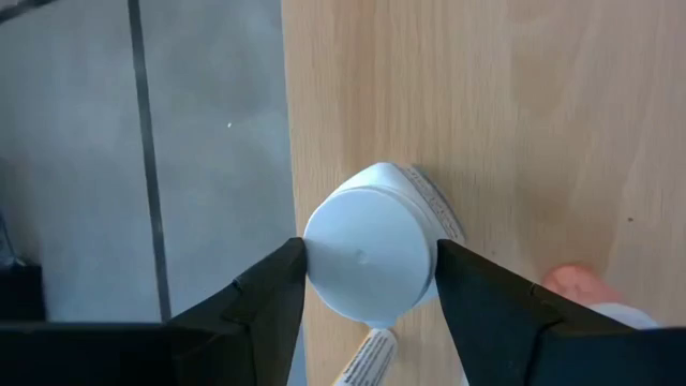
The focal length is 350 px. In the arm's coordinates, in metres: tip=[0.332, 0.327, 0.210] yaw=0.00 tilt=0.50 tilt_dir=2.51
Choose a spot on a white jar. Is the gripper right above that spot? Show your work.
White jar: at (369, 257)
Spot straight below the gripper: (377, 256)
Error right in the picture ~ 0.002 m
Error up in the picture ~ 0.003 m
Picture right, in the arm's axes = (cos(yaw), sin(yaw)) = (cos(0.00), sin(0.00)) = (1.000, 0.000)
Picture up, in the arm's axes = (-sin(yaw), cos(yaw)) = (0.000, 1.000)
Move = error right * picture right + error up * picture up = 0.002 * (1.000, 0.000) + 0.003 * (0.000, 1.000) = (0.002, 0.003) m
Target = tip + move = (0.332, 0.327) + (0.002, 0.003) = (0.334, 0.330) m
Distance to move = sqrt(0.002**2 + 0.003**2) = 0.004 m
Lined up (within 0.02 m)? 0.004 < 0.02, so yes
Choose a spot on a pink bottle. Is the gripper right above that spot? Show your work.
Pink bottle: at (580, 288)
Spot straight below the gripper: (377, 256)
Error right in the picture ~ 0.067 m
Error up in the picture ~ -0.022 m
Picture right, in the arm's axes = (cos(yaw), sin(yaw)) = (cos(0.00), sin(0.00)) = (1.000, 0.000)
Picture up, in the arm's axes = (-sin(yaw), cos(yaw)) = (0.000, 1.000)
Move = error right * picture right + error up * picture up = 0.067 * (1.000, 0.000) + (-0.022) * (0.000, 1.000) = (0.067, -0.022) m
Target = tip + move = (0.332, 0.327) + (0.067, -0.022) = (0.399, 0.305) m
Distance to move = sqrt(0.067**2 + (-0.022)**2) = 0.071 m
Lined up (within 0.02 m)? 0.071 >= 0.02, so no
